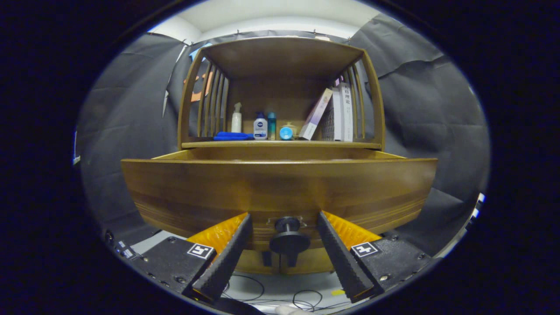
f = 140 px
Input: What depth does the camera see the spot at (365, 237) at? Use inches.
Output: About 3.0 inches
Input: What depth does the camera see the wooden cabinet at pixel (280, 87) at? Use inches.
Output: About 24.0 inches
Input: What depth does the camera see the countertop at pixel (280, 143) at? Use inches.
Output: About 12.3 inches
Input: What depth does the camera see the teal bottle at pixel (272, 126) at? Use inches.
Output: About 24.4 inches
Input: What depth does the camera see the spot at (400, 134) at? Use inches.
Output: About 26.5 inches
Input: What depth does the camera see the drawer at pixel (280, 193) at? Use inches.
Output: About 5.3 inches
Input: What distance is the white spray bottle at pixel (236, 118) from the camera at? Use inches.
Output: About 23.0 inches
